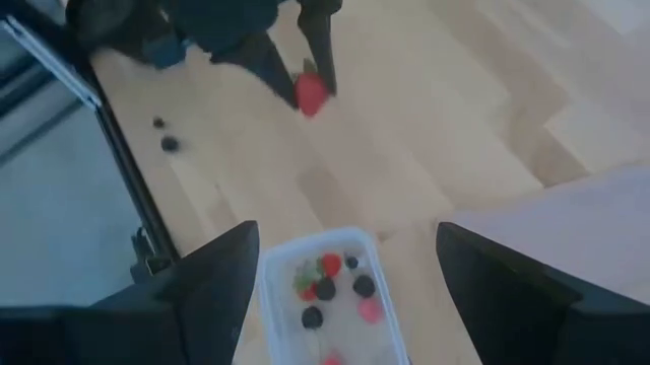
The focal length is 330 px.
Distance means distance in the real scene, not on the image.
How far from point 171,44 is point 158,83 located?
1.103ft

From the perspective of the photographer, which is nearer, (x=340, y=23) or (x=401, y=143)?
(x=401, y=143)

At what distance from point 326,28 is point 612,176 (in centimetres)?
34.2

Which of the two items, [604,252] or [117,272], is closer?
[604,252]

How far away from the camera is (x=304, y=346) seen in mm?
381

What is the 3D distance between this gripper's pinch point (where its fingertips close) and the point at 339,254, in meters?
0.291

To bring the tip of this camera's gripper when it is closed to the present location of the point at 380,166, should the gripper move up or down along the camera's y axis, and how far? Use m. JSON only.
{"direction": "up", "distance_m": 0.038}

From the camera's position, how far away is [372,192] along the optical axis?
40.7 centimetres

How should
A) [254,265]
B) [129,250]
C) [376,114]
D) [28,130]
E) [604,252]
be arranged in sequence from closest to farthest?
[254,265] → [604,252] → [376,114] → [129,250] → [28,130]

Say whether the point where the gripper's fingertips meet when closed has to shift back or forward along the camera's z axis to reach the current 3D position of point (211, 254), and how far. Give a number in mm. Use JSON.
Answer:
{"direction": "back", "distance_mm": 33}

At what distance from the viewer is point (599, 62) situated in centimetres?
38.2

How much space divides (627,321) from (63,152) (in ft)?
2.238

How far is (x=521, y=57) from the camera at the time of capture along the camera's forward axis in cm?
40.4

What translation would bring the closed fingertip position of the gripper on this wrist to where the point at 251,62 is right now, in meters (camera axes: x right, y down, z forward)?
(-0.065, -0.108, 0.136)

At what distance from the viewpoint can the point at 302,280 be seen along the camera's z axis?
1.279 ft

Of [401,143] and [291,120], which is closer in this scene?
[401,143]

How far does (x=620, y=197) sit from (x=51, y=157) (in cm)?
78.7

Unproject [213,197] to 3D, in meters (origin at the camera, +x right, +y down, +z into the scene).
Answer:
(-0.153, 0.021, 0.454)

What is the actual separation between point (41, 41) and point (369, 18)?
0.493 metres

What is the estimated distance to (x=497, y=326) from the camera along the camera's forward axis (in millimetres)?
76

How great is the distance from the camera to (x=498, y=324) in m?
0.076

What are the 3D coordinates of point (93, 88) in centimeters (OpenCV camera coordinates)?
(-38.2, -15.4, 53.8)

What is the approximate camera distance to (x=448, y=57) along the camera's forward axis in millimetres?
426

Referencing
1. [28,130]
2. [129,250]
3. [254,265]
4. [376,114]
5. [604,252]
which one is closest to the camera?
[254,265]

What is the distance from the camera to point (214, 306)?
70 mm

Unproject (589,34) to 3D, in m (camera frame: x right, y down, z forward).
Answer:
(0.319, -0.178, 0.392)

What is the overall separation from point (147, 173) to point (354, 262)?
335 millimetres
